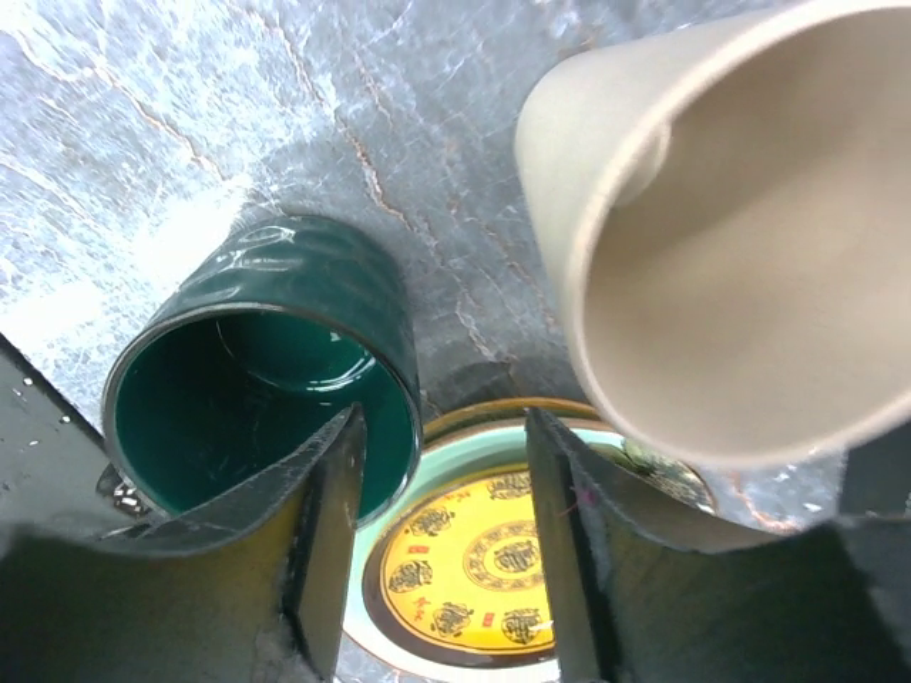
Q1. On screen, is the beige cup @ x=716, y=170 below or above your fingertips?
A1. above

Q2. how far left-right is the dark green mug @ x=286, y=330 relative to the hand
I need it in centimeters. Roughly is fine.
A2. 7cm to the left

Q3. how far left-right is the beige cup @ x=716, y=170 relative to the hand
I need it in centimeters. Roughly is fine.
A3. 9cm to the right

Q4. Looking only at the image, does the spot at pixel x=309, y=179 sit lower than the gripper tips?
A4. no

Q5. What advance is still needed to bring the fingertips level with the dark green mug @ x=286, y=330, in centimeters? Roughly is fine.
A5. 7cm

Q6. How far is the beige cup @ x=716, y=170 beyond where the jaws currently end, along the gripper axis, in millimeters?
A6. 80mm

